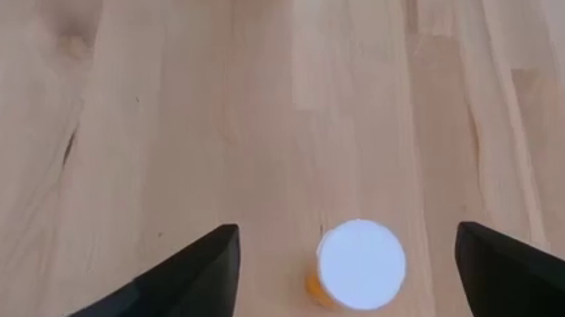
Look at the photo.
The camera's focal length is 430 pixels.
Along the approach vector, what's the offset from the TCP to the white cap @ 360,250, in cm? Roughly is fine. About 9 centimeters
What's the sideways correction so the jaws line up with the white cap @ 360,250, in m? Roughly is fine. 0.01 meters right
